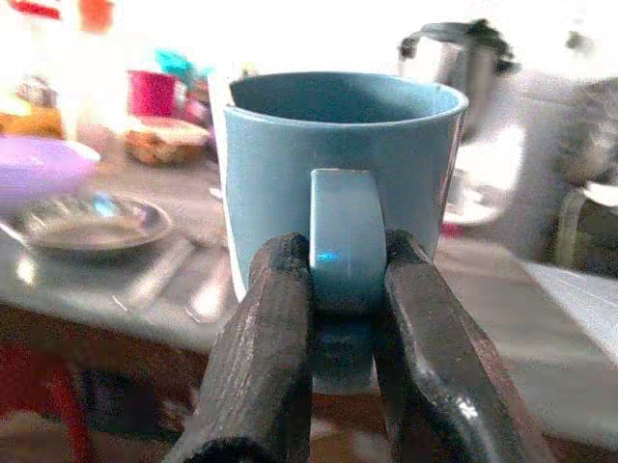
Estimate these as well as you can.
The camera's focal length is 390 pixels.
[request] Which is the closer of the two, the spot at pixel x=244, y=167 or the spot at pixel x=109, y=96?
[reply] The spot at pixel x=244, y=167.
[request] what is distance between the spot at pixel x=244, y=167 and the spot at pixel x=109, y=96
[cm] No need to be exact.
[reply] 58 centimeters.
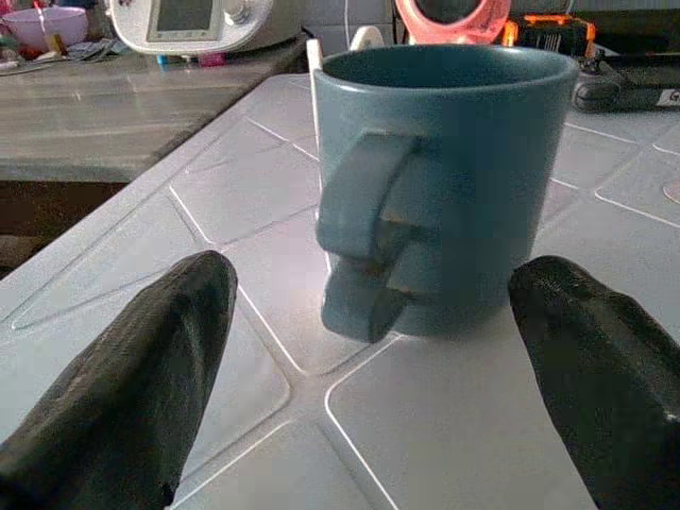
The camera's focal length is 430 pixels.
[request] Which is the closer of the two, the spot at pixel x=292, y=235 or the spot at pixel x=486, y=142?
[reply] The spot at pixel x=486, y=142.
[request] what is distance between the spot at pixel x=634, y=173 and the spot at pixel x=486, y=142
[cm] No need to be exact.
[reply] 22 centimeters.
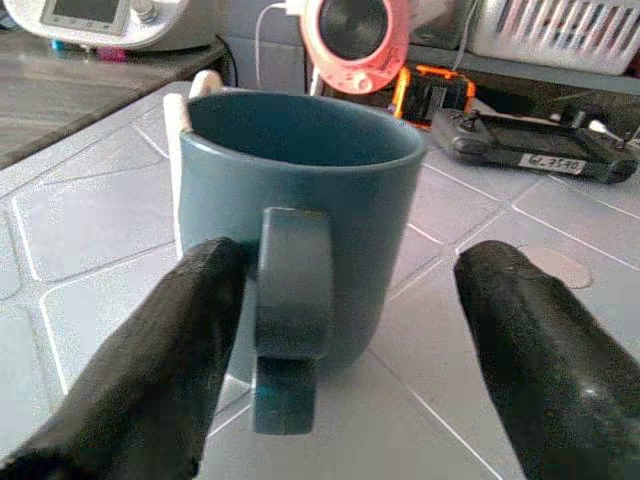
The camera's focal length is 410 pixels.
[request] Which is the closer of the two, the spot at pixel x=526, y=382 or the spot at pixel x=492, y=62?
[reply] The spot at pixel x=526, y=382.
[request] what is distance between the spot at pixel x=526, y=382 and the spot at pixel x=492, y=62
[cm] No need to be exact.
[reply] 57 centimeters.
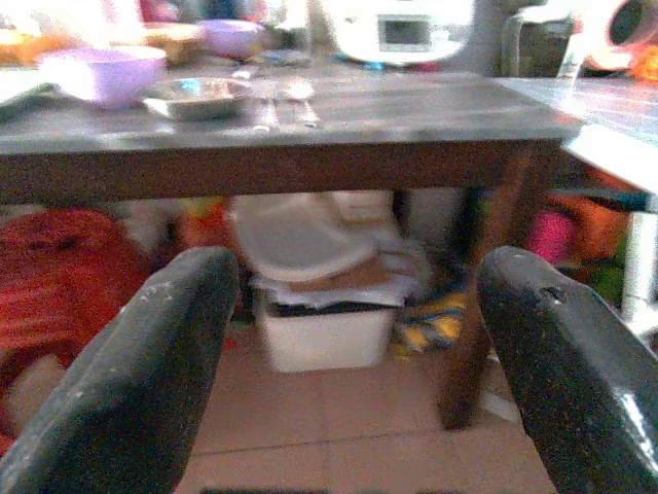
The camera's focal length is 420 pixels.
[request] Which is the closer of the two, the spot at pixel x=181, y=306 or the spot at pixel x=597, y=242?
[reply] The spot at pixel x=181, y=306.
[request] what is distance between the spot at pixel x=219, y=139 and the spot at pixel x=181, y=306
[cm] No need to be exact.
[reply] 44 centimeters.
